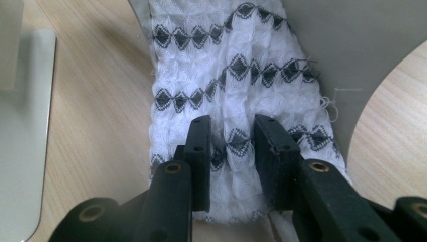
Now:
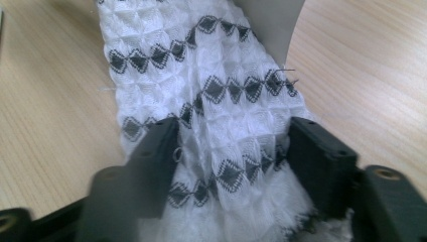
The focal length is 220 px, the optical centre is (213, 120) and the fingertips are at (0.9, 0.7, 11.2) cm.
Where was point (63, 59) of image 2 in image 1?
[112, 89]
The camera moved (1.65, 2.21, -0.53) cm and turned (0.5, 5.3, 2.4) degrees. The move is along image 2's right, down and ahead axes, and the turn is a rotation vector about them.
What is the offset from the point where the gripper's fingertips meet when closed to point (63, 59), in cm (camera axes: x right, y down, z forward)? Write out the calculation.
In image 1: (112, 89)
Lens distortion: small
Without the rotation = (112, 89) rotated by (-0.5, -5.3, -2.4) degrees = (85, 94)
Disparity in y = 94 - 59 = 35 px
Pixels from centre = 94 - 120 = -26 px
Depth = (focal length * move down - pixels from centre * move ahead) / disparity = (220 * 2.21 - (-26) * (-0.53)) / 35 = (486.2 - 13.78) / 35 = 472.42 / 35 = 13.5 cm
Right of the camera = (x - centre x) * depth / focal length = (63 - 213) * 13.5 / 220 = -9.2 cm
Down from the camera = (y - centre y) * depth / focal length = (59 - 120) * 13.5 / 220 = -3.7 cm
Offset = (right, down, depth) - fingertips = (-9.2, -3.7, 13.5) - (0.9, 0.7, 11.2) = (-10.1, -4.4, 2.3) cm
Between the fingers? no
